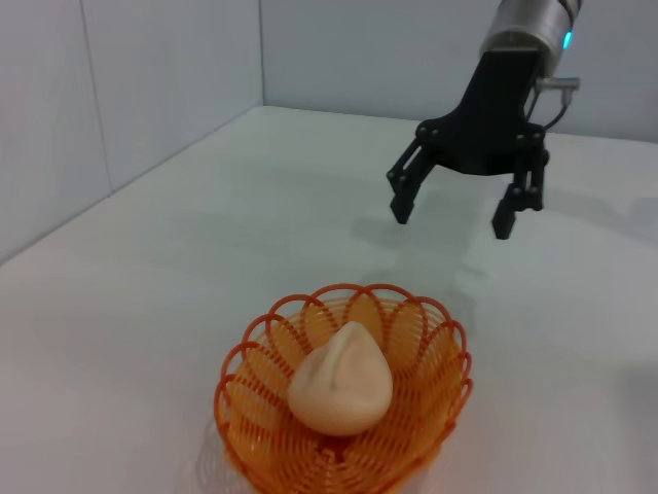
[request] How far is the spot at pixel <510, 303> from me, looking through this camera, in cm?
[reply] 46.9
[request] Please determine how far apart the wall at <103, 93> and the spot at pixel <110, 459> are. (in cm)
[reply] 37.0
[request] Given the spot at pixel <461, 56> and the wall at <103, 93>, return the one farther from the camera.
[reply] spot at pixel <461, 56>
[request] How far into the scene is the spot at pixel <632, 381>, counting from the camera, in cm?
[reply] 39.3
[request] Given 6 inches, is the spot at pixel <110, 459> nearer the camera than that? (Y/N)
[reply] N.
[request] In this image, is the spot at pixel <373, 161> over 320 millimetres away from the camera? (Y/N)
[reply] Y.
